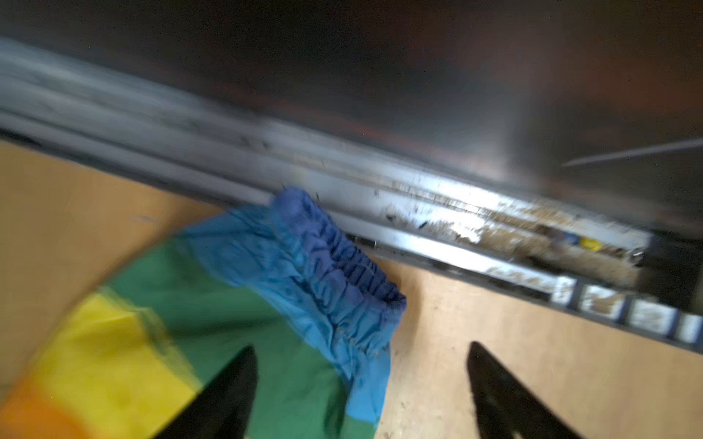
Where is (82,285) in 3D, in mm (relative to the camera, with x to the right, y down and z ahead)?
(-147, 34, 134)

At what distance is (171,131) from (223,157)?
1.67 inches

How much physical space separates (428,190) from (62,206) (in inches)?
8.47

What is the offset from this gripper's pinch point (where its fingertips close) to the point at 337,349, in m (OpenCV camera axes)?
(-0.008, 0.008, 0.024)

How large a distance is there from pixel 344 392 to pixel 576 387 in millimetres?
121

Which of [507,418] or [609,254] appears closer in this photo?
[507,418]

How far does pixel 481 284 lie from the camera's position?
131 millimetres

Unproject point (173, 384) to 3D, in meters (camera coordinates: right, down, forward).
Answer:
(-0.095, 0.082, 0.130)

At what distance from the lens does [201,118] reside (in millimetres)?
176

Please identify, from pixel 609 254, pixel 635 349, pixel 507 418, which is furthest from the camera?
pixel 609 254

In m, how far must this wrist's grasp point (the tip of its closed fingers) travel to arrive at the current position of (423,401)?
0.065

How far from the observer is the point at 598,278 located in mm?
171

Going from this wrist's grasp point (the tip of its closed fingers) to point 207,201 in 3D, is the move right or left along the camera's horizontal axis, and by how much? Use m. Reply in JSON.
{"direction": "left", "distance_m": 0.078}

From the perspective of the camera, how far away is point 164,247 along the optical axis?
0.425 feet

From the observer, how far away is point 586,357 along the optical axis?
127mm

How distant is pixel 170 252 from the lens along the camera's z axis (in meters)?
0.129

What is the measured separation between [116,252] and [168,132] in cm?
8.8

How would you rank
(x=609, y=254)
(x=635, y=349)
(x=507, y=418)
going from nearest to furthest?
(x=507, y=418), (x=635, y=349), (x=609, y=254)

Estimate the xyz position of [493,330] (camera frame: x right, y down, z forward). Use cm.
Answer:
(7.4, 5.4, 12.9)

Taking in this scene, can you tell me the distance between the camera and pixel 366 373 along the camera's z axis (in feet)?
0.387

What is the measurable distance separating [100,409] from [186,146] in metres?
0.152

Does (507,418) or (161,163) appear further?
(161,163)

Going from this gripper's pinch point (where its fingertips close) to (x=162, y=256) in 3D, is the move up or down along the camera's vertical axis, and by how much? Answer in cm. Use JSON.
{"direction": "up", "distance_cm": 3.2}

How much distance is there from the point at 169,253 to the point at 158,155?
0.090 m

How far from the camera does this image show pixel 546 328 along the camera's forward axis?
0.128 metres

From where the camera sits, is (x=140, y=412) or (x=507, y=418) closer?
(x=507, y=418)

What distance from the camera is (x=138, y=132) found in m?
0.179
